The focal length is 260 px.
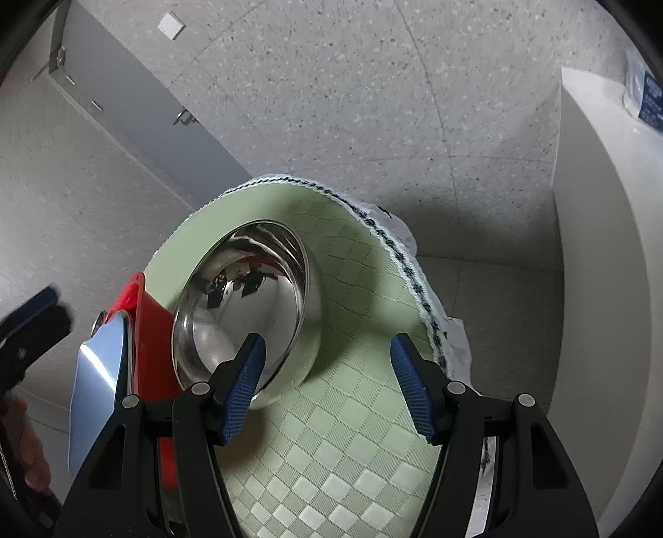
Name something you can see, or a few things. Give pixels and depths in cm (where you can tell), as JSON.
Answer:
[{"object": "red rack", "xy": [145, 327], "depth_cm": 14.4}, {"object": "speckled grey floor", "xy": [332, 104], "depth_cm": 58.7}, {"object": "green checked cloth", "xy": [344, 422], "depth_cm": 12.3}, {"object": "white counter", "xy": [601, 257]}, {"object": "shiny steel bowl", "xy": [245, 306]}, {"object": "steel plate", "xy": [100, 385]}]

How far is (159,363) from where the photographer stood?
139 millimetres

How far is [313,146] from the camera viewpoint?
2.510ft

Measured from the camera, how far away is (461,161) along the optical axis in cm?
59.4

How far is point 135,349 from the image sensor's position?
0.133m

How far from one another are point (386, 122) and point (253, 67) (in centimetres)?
40.2

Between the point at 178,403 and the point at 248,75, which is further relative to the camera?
the point at 248,75

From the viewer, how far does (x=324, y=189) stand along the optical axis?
0.742 feet

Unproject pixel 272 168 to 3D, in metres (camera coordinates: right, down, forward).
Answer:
(-0.223, -0.411, 0.949)

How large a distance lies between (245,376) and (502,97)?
2.151ft

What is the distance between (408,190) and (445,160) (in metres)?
0.194

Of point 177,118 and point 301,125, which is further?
point 177,118

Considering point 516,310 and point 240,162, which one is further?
point 240,162

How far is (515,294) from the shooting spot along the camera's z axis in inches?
32.41

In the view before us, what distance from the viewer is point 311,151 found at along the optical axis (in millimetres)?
790

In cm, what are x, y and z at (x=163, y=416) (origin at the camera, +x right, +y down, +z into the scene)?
(-5.5, 4.8, 6.2)

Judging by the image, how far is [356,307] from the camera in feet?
0.507

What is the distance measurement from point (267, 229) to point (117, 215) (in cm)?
170.1
